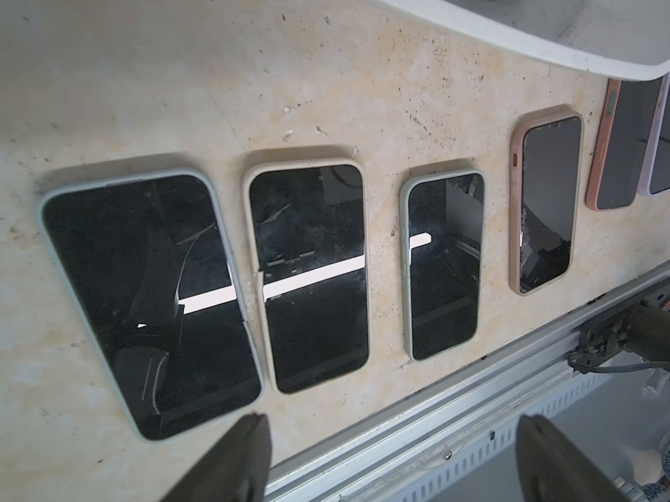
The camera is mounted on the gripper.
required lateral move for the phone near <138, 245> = left
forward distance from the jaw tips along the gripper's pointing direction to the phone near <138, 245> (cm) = 8.8
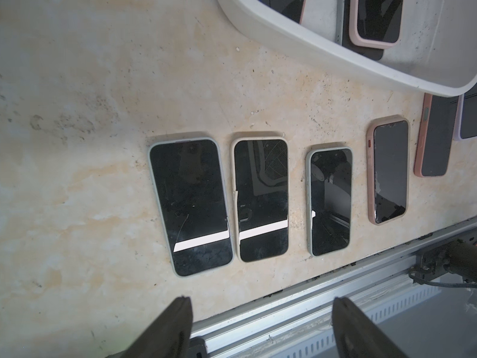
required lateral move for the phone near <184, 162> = left
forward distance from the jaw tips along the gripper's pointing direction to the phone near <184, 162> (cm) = 14.0
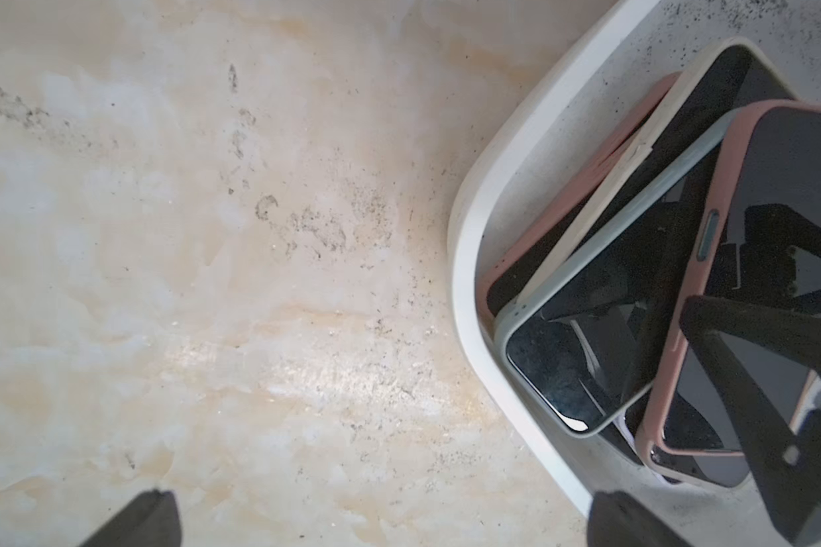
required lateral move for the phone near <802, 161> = right
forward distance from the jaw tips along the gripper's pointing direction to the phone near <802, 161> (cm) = 11.8
